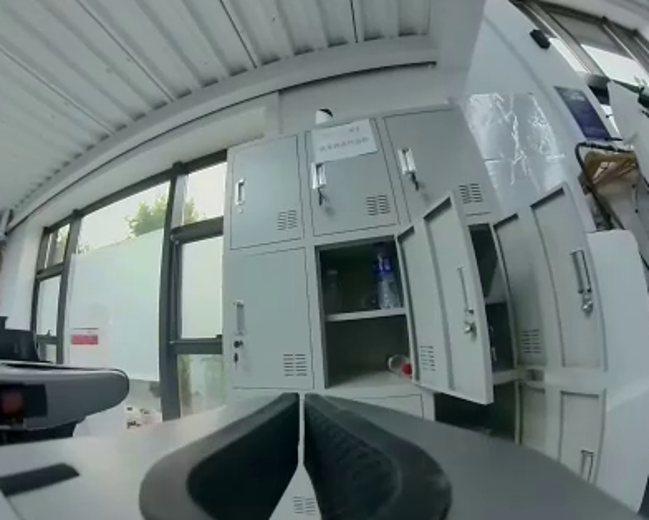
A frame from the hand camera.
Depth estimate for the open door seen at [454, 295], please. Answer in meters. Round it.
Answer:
0.50 m
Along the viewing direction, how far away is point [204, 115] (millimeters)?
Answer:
1630 mm
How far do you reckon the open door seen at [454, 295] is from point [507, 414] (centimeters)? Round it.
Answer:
48 cm
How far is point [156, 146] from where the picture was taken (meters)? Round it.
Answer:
1.69 m
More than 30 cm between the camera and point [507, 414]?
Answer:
Yes
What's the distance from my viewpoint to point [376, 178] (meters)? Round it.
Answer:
0.78 m
